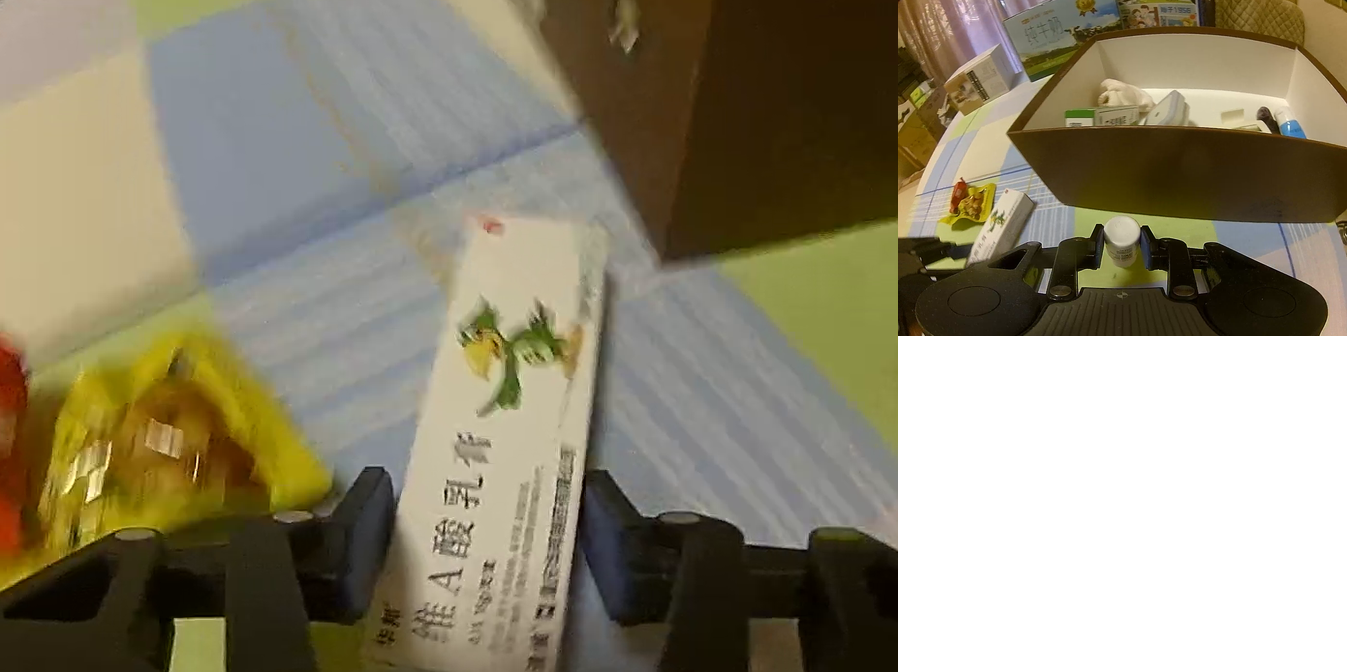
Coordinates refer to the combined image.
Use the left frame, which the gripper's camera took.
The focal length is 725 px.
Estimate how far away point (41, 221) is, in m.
0.245
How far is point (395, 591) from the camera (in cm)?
13.7
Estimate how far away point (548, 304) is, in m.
0.171
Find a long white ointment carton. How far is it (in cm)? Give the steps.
Position in the image: (515, 413)
Edges: (415, 441), (586, 461)
Apparent size = sqrt((586 - 415)^2 + (461 - 441)^2) = 172 px
True size ≈ 3.6 cm
Depth = focal length * true size / apparent size = 725 * 3.6 / 172 = 15.2 cm
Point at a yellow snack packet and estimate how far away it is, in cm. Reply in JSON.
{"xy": [171, 441], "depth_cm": 17.1}
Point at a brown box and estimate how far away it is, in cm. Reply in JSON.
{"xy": [878, 65], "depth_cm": 17.0}
